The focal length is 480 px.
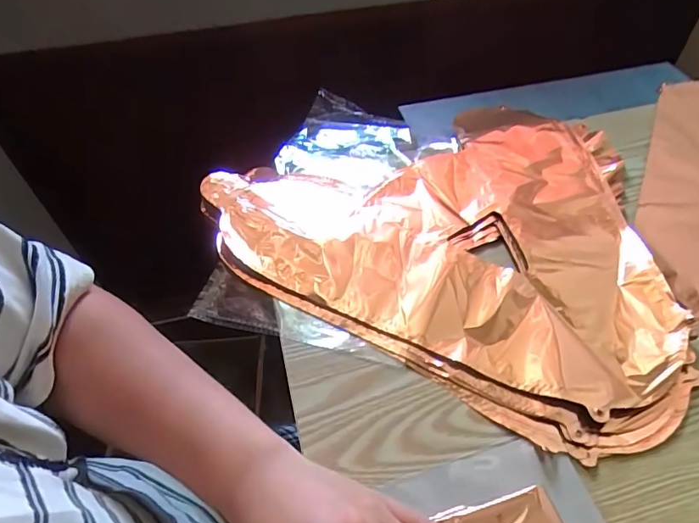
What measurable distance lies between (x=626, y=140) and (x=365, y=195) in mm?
319

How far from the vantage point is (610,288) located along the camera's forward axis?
1.334 feet

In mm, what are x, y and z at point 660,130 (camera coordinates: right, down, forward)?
(369, -156, 565)

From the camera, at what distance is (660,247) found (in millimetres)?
440

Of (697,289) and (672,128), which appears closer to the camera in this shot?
(697,289)

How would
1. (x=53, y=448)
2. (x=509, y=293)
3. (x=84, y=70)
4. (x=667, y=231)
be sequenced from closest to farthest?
(x=53, y=448)
(x=509, y=293)
(x=667, y=231)
(x=84, y=70)

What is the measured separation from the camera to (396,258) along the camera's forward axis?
43.9 cm

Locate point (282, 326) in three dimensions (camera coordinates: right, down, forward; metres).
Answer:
(-0.056, 0.054, 0.396)

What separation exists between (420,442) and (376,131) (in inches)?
14.61

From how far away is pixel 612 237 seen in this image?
0.444 m

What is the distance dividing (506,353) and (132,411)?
26.5 cm

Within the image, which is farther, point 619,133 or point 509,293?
point 619,133

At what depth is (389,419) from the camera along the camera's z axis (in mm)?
343

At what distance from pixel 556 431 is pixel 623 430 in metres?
0.047

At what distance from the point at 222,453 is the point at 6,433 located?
108 mm

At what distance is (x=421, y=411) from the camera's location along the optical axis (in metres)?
0.347

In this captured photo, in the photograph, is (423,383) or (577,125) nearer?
(423,383)

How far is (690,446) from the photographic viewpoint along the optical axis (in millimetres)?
331

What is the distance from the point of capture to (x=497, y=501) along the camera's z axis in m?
0.305

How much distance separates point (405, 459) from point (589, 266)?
241 mm

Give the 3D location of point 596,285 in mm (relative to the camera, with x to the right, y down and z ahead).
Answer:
(213, 21, 411)

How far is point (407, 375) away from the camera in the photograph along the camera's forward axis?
0.365 m

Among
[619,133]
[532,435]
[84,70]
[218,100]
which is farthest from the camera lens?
[84,70]
